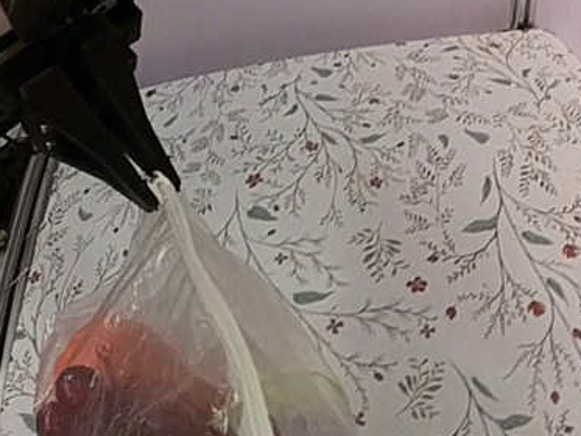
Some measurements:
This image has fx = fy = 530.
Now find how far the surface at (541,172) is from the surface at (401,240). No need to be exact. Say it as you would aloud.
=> eighteen centimetres
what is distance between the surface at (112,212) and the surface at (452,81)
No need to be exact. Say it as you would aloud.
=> forty-three centimetres
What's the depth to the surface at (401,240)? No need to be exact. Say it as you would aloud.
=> forty-seven centimetres
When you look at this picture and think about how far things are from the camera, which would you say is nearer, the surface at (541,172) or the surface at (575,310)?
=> the surface at (575,310)
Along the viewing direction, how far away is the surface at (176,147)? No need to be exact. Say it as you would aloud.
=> sixty-one centimetres
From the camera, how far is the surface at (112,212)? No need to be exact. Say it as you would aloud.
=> fifty-five centimetres
